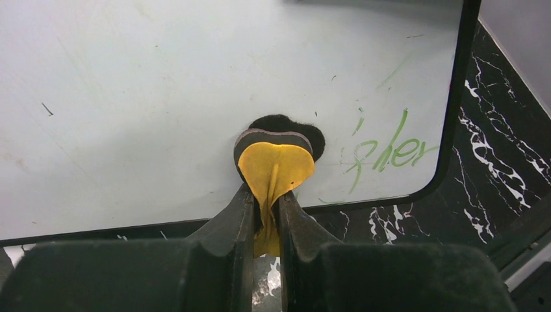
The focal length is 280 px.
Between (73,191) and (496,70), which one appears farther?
(496,70)

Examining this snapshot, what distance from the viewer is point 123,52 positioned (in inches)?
4.57

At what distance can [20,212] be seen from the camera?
0.165 m

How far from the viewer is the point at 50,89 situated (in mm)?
125

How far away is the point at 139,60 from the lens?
117mm

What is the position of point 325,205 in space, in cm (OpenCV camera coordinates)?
(3.1, 2.6, 15.6)

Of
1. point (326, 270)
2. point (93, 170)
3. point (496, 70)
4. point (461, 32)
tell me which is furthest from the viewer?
point (496, 70)

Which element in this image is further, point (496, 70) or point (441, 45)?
point (496, 70)

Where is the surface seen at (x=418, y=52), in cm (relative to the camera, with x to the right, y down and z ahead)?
(6.1, -4.4, 11.5)

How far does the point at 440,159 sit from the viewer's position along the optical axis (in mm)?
141

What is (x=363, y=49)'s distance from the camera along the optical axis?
114 millimetres

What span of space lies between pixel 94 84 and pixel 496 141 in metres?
0.377

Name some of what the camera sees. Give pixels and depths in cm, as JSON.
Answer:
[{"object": "green writing", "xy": [390, 151], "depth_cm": 13.8}, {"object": "small eraser", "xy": [275, 166], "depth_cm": 11.9}, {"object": "whiteboard", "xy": [162, 91], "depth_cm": 12.4}]

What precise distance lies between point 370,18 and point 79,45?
11.8cm

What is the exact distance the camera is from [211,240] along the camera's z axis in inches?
2.99

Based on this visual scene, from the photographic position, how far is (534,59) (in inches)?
13.81

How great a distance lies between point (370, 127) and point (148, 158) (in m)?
0.111

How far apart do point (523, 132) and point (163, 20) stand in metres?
0.395
